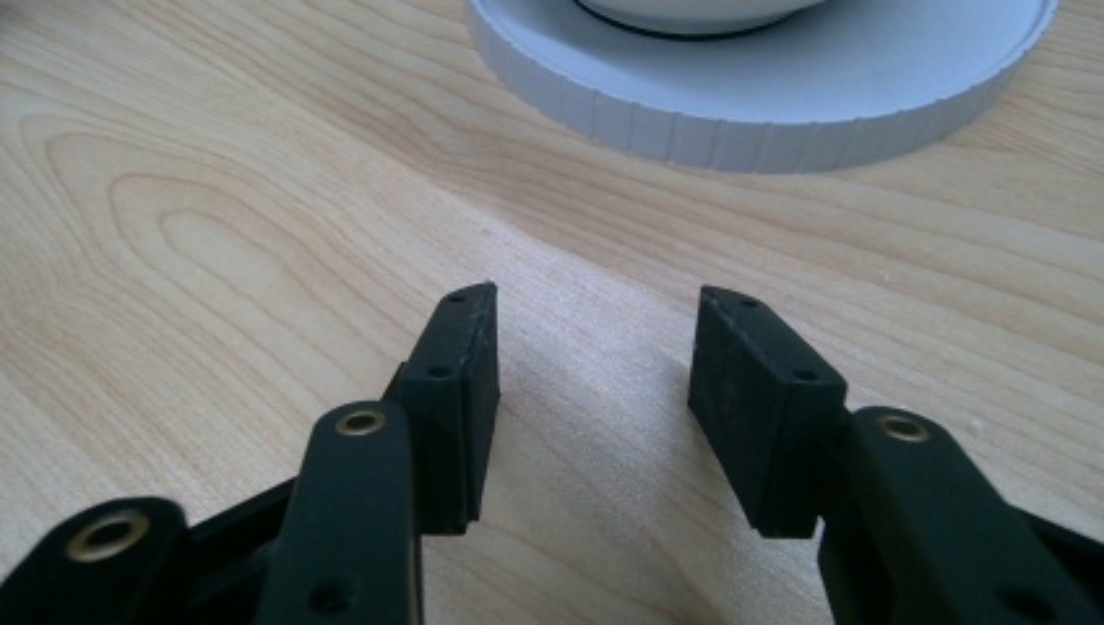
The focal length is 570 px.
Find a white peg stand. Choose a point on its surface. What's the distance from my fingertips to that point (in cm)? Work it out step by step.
Where the fingertips would meet: pixel (595, 345), depth: about 11.2 cm
White peg stand: pixel (826, 92), depth: about 13.1 cm
Ahead = object depth - fingertip depth = 13.1 - 11.2 = 1.9 cm
Right of the fingertips: about 5.5 cm
Down from the fingertips: about -5.8 cm
Straight-line distance = sqrt(ahead^2 + right^2 + down^2) = sqrt(1.9^2 + 5.5^2 + (-5.8)^2) = 8.2 cm
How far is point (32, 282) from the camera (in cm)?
13.1
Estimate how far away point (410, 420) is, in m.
0.070
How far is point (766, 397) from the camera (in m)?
0.071
